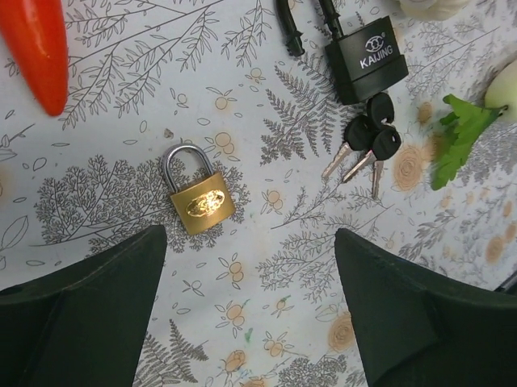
If someone at the camera is told to take the leftmost of the two, which do they pick, the black padlock at x=367, y=60 or the small brass padlock at x=203, y=202? -> the small brass padlock
If the camera image were flipped horizontally, on which side of the small brass padlock at x=203, y=202 would the black padlock at x=367, y=60 appear, left or right? -> left
